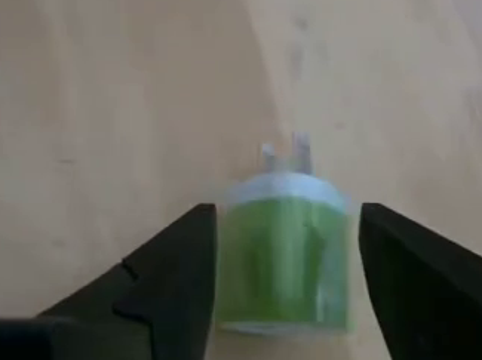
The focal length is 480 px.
How far is the small green charger block @ 284,225 from my fingertips?
Answer: 1 mm
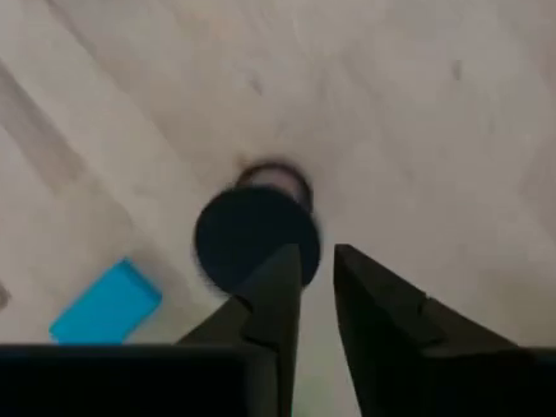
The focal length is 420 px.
How far is the black round disc @ 251,221 from my fingertips?
[1] 6 mm
[2] 23 mm
[3] 11 mm
[4] 46 mm
Answer: [4] 46 mm
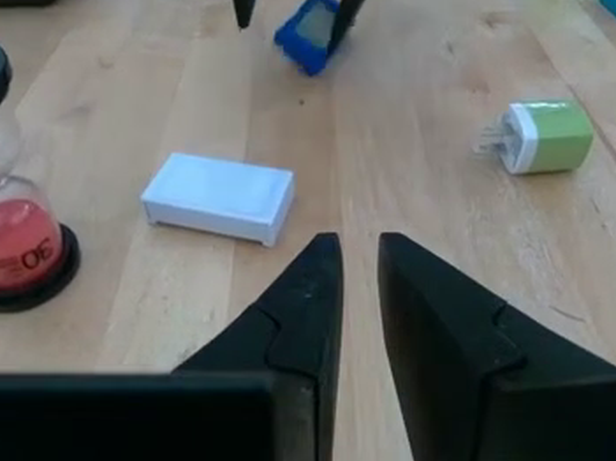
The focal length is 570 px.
How far is the white block @ 213,196 from my fingertips?
[1] 80 mm
[2] 148 mm
[3] 273 mm
Answer: [2] 148 mm
